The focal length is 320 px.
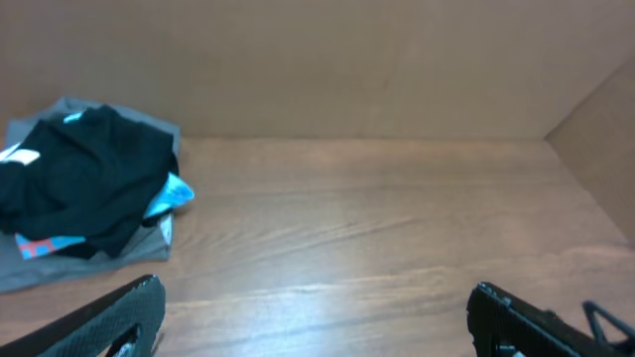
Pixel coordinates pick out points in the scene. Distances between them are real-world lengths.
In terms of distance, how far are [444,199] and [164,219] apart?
2.090 feet

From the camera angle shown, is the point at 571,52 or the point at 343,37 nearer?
the point at 343,37

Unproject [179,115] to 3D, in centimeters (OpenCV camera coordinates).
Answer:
(-29.8, -13.7, 68.6)

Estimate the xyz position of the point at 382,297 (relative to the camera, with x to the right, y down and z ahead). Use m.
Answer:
(0.122, 0.227, 0.616)

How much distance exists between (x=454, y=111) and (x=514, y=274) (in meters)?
0.428

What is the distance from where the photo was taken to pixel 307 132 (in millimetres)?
813

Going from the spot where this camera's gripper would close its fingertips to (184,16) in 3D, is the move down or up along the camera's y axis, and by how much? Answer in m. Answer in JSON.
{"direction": "up", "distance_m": 0.297}

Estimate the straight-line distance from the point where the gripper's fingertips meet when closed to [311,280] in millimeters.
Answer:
536

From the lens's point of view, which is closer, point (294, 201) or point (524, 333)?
point (524, 333)

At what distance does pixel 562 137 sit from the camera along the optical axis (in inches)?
40.22

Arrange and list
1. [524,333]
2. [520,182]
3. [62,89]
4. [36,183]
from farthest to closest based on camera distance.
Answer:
[520,182]
[62,89]
[36,183]
[524,333]

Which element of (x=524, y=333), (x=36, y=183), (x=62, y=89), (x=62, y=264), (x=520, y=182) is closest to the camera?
(x=524, y=333)

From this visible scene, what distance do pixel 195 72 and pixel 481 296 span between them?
0.632m

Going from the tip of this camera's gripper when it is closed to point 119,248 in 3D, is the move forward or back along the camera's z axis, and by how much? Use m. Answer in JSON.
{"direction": "forward", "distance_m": 0.389}

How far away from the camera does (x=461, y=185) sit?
0.849 m

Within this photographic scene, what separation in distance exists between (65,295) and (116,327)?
0.577m

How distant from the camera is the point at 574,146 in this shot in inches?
38.73

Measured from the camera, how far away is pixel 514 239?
778 millimetres

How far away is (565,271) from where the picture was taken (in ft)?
2.470

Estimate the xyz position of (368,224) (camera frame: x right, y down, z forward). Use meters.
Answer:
(0.109, 0.099, 0.711)

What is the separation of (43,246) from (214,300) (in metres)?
0.267

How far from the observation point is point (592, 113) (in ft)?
3.063

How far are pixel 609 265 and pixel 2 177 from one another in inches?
48.02

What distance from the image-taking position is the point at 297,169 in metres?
0.764

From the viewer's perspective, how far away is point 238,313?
0.544 m

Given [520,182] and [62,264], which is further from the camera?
[520,182]

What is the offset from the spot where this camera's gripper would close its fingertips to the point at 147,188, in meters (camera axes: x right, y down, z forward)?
(-0.265, -0.019, 0.402)
